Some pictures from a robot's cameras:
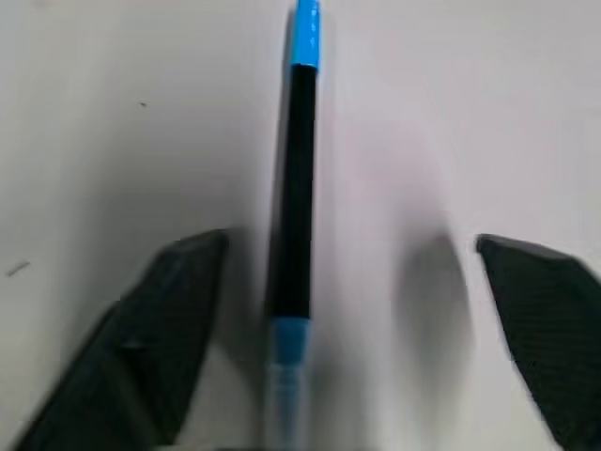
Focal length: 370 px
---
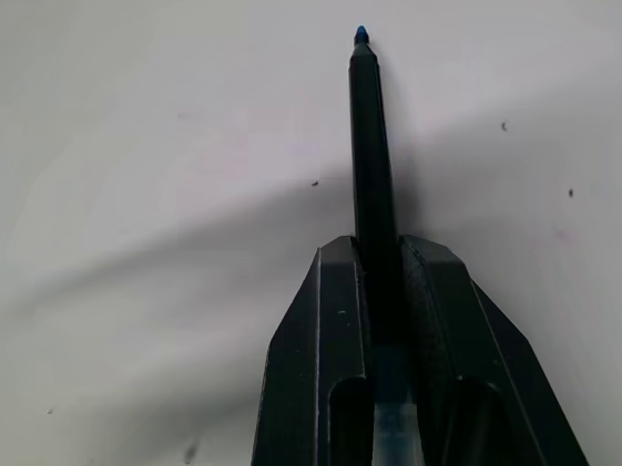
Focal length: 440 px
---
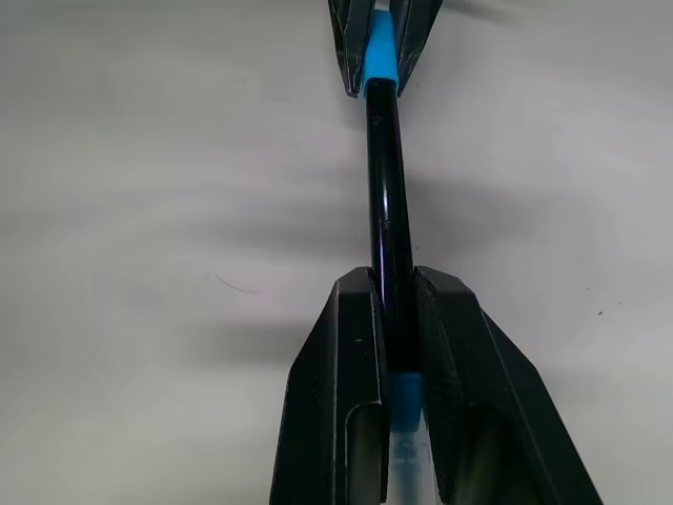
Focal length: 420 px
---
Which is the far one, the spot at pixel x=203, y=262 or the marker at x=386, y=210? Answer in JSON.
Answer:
{"answer": "spot at pixel x=203, y=262"}
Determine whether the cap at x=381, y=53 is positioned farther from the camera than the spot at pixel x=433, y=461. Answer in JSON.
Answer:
{"answer": true}
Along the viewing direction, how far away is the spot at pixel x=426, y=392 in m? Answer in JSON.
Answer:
{"answer_m": 0.076}
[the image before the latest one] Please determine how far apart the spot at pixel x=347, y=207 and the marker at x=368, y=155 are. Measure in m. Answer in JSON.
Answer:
{"answer_m": 0.014}
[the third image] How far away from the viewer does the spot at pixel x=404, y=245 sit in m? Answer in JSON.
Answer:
{"answer_m": 0.095}
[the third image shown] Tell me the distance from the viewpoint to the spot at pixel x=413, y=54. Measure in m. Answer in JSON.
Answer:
{"answer_m": 0.121}
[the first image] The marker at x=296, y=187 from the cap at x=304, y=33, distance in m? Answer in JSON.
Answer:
{"answer_m": 0.053}
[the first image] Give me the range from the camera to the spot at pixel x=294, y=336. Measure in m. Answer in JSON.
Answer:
{"answer_m": 0.087}
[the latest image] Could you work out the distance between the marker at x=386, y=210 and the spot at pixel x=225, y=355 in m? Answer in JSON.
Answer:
{"answer_m": 0.078}
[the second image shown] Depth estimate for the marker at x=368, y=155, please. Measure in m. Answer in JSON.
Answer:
{"answer_m": 0.111}
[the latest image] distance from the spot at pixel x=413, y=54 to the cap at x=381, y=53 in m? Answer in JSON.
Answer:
{"answer_m": 0.013}
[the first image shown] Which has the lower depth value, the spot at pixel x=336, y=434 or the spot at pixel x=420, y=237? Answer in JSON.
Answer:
{"answer": "spot at pixel x=336, y=434"}
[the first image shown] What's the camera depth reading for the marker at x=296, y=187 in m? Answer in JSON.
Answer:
{"answer_m": 0.099}
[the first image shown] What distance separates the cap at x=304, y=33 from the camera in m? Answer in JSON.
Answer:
{"answer_m": 0.116}
